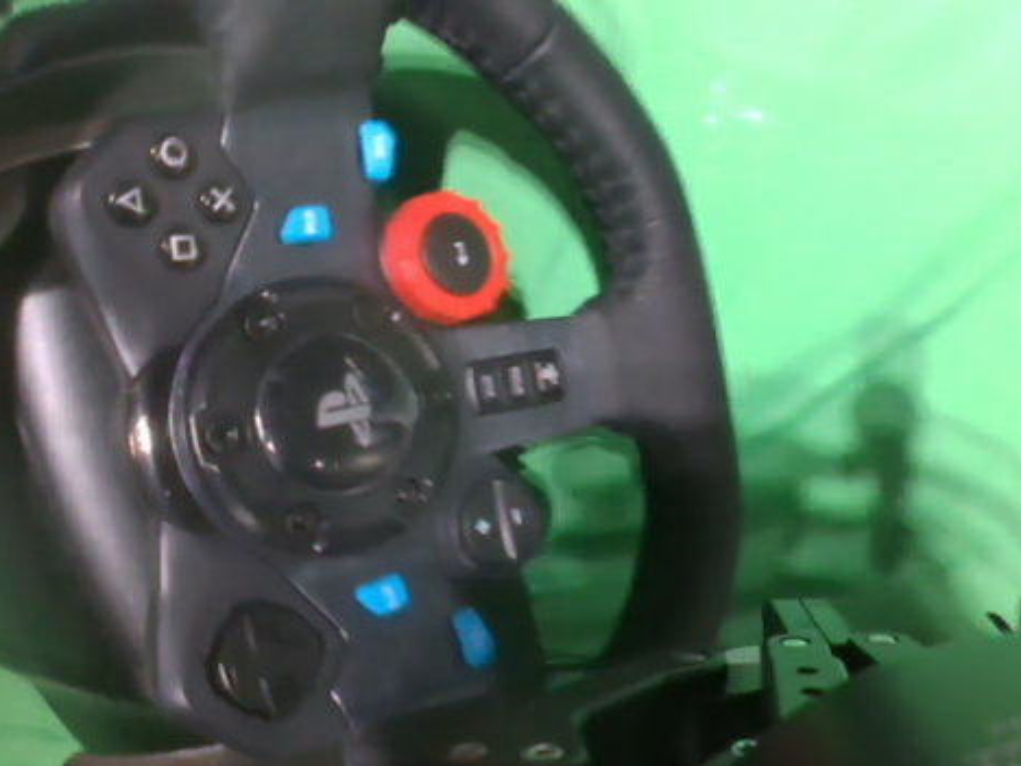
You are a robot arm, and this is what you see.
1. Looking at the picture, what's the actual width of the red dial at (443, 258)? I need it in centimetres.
about 3.4 cm
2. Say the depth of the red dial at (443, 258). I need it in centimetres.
about 26.3 cm
